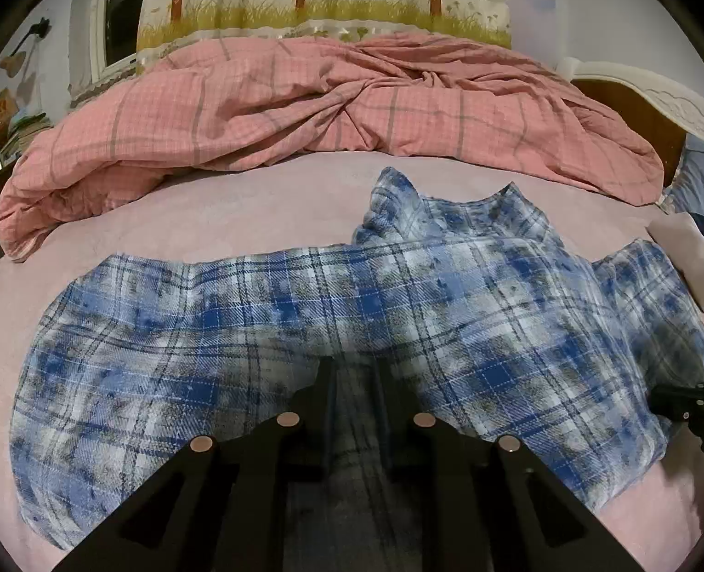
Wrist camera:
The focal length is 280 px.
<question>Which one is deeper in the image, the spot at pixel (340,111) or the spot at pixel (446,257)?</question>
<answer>I think the spot at pixel (340,111).</answer>
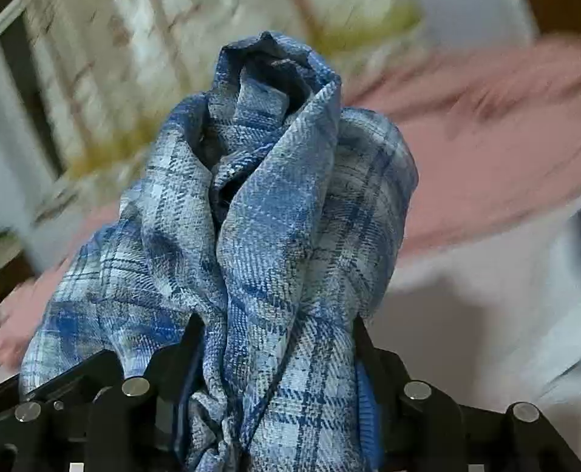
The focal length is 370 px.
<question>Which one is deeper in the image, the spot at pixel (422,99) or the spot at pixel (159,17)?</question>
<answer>I think the spot at pixel (159,17).</answer>
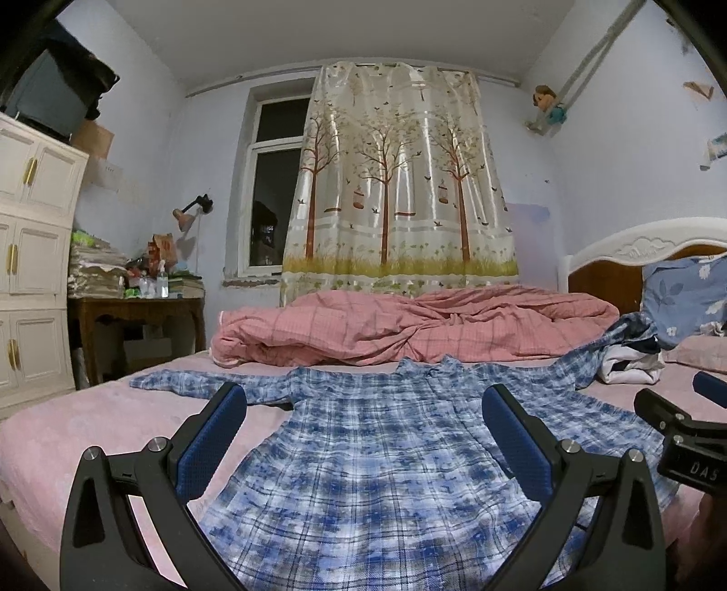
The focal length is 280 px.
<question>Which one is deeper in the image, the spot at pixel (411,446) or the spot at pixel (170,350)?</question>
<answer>I think the spot at pixel (170,350).</answer>
